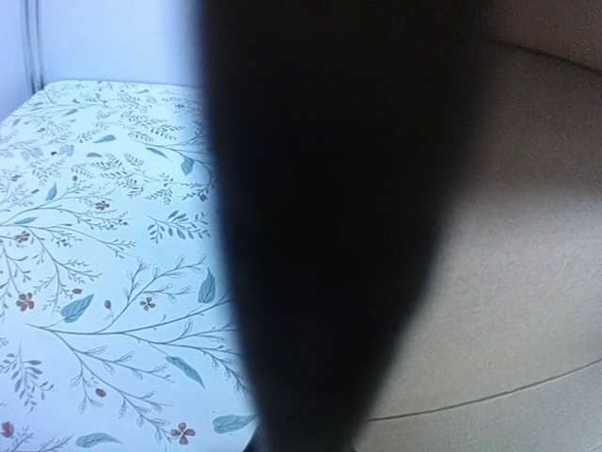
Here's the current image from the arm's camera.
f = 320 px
Query: What depth does the camera see the point at x=138, y=416 at (mm)?
Result: 165
Query: Which of the two, the point at x=114, y=319 or the point at x=194, y=250, is further from the camera?
Result: point at x=194, y=250
Query: Checking: how far is the point at x=176, y=135 from my camera right now (mm)?
Result: 405
Query: Need the closer of the point at x=64, y=428 and the point at x=145, y=72 to the camera.
Result: point at x=64, y=428
Query: Guess how far the point at x=178, y=124 is from the lens. Give it in mm.
Result: 425
Query: The point at x=138, y=416 is how far from the point at x=145, y=72 (mm)?
Result: 553
